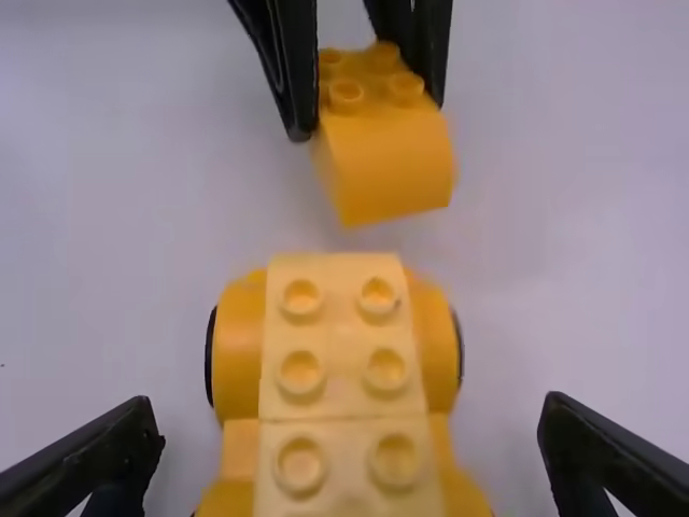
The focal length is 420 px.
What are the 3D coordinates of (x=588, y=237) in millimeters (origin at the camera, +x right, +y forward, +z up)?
(96, 165, 10)

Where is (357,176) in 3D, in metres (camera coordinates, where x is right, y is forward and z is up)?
(0.003, 0.105, 0.022)

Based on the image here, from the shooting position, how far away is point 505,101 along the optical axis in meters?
0.22

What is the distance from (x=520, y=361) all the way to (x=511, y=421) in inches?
0.79

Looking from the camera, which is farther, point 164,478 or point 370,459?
point 164,478

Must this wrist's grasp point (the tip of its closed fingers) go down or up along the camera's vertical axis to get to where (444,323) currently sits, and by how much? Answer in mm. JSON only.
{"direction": "up", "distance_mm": 21}

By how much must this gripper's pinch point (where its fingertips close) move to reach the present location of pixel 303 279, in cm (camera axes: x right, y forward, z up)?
(-1.0, 0.1, 3.1)

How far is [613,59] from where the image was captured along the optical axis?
256 millimetres

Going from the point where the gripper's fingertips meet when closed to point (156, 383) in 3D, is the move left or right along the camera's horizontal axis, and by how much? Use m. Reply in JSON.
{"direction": "left", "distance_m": 0.055}

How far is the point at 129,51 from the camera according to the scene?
226 mm

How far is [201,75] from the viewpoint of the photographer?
215mm

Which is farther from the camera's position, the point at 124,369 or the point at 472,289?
the point at 472,289

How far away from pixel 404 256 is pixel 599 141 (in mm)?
127

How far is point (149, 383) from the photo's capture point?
0.12 meters

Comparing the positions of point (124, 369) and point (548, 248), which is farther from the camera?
point (548, 248)

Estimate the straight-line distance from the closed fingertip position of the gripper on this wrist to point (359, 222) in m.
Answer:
0.05

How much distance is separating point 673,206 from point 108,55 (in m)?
0.28

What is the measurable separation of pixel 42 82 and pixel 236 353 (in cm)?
20.0

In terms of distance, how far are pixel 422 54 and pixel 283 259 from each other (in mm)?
68

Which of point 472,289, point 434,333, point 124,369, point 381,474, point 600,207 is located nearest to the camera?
point 381,474

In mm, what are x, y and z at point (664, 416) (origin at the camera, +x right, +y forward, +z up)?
(95, 124, -45)

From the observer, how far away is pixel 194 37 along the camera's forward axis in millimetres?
238

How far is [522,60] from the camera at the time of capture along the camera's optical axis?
0.808ft

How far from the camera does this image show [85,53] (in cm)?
22.1

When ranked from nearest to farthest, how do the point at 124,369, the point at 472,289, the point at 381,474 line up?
the point at 381,474, the point at 124,369, the point at 472,289

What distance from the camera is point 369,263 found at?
10.1 cm

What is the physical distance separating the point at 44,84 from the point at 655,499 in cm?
26.7
